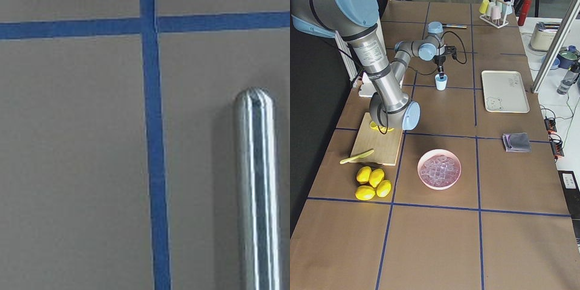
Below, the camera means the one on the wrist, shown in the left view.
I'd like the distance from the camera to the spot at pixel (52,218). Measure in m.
about 0.376 m
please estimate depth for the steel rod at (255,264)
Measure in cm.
about 36.6 cm
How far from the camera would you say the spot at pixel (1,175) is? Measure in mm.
about 374 mm
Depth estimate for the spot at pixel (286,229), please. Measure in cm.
about 38.0 cm
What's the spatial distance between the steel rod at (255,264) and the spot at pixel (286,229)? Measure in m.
about 0.032 m
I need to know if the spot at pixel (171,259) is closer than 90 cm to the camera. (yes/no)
yes
